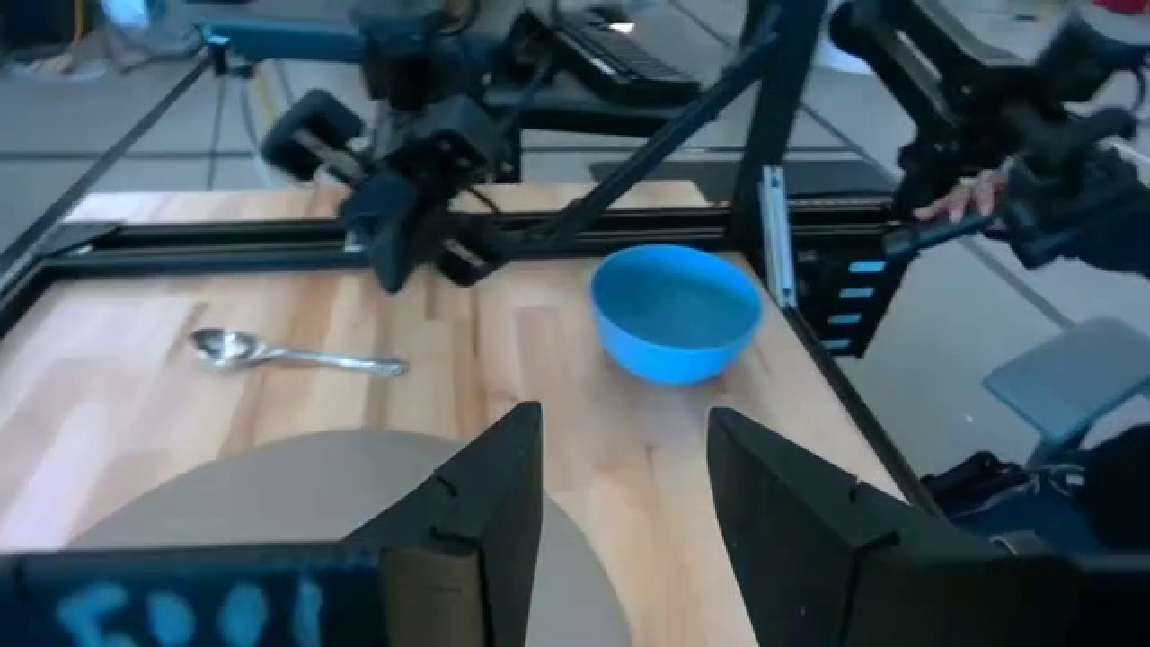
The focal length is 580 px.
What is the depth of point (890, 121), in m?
3.30
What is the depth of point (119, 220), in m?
0.63
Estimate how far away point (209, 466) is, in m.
0.42
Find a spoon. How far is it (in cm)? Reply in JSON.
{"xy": [297, 353], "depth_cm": 51.4}
